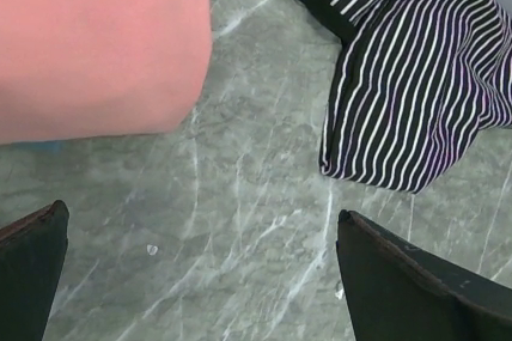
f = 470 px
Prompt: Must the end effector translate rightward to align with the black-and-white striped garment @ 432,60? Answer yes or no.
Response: Yes.

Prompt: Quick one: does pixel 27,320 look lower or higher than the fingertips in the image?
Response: Lower.

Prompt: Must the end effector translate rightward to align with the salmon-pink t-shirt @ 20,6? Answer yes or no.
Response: No.

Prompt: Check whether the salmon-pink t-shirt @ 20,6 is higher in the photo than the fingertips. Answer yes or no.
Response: Yes.

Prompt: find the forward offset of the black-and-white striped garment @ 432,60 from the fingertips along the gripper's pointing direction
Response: 23 cm.

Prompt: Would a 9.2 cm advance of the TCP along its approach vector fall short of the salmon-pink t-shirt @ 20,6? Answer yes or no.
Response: No.

